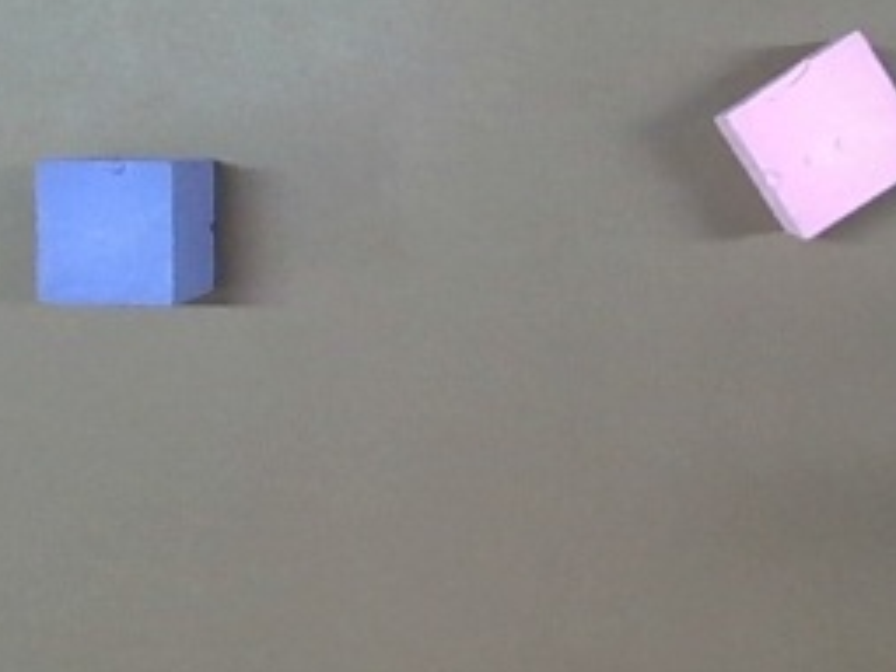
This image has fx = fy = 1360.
the pink block at column 827, row 134 camera depth: 536 mm.
the light blue cube at column 127, row 229 breadth: 74 mm.
distance the light blue cube at column 127, row 229 to the pink block at column 827, row 134: 290 mm.
